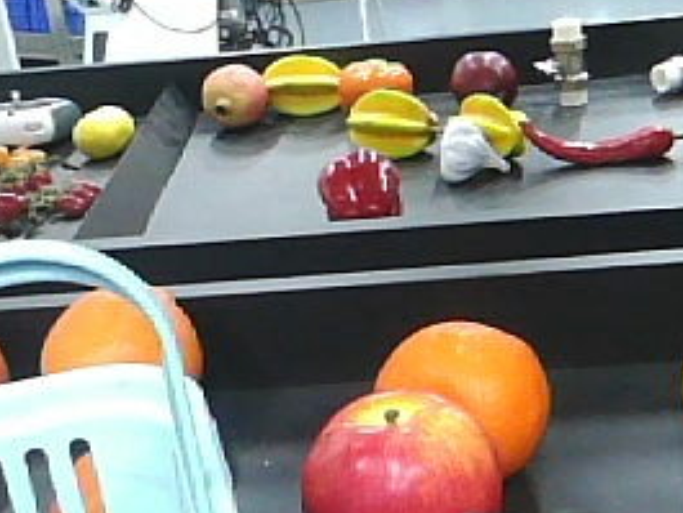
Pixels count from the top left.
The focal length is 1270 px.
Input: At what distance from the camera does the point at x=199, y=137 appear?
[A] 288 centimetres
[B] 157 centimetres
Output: [B] 157 centimetres
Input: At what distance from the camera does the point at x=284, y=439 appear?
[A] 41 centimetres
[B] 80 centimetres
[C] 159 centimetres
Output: [B] 80 centimetres
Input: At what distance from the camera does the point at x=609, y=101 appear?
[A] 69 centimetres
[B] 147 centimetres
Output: [B] 147 centimetres
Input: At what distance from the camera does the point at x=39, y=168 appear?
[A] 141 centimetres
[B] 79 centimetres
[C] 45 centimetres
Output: [A] 141 centimetres
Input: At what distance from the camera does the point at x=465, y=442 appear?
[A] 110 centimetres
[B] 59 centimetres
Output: [B] 59 centimetres
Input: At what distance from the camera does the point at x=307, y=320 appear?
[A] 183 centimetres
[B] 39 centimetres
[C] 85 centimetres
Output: [C] 85 centimetres
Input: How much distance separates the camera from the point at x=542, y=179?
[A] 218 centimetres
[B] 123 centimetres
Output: [B] 123 centimetres
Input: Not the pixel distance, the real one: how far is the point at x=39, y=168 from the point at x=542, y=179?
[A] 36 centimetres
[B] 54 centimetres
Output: [B] 54 centimetres
